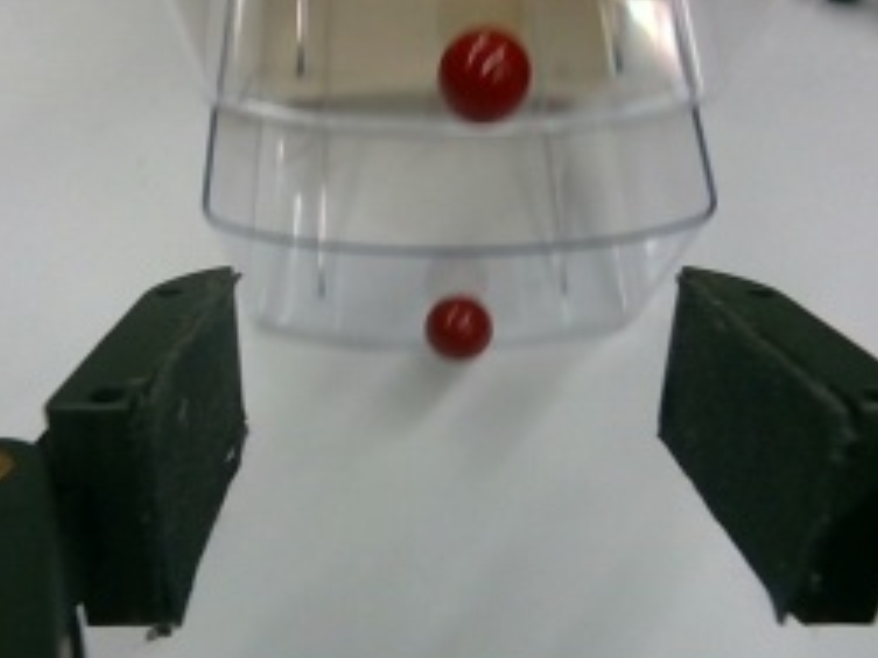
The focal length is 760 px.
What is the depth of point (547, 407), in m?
0.21
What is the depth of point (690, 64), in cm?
31.3
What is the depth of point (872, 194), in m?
0.27
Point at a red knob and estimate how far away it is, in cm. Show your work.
Position in the image: (459, 330)
Edge pixels: (425, 327), (491, 327)
Apparent size = 491 - 425 = 66 px
Real size: about 1.7 cm
Distance = focal length * real size / apparent size = 760 * 1.7 / 66 = 19.6 cm
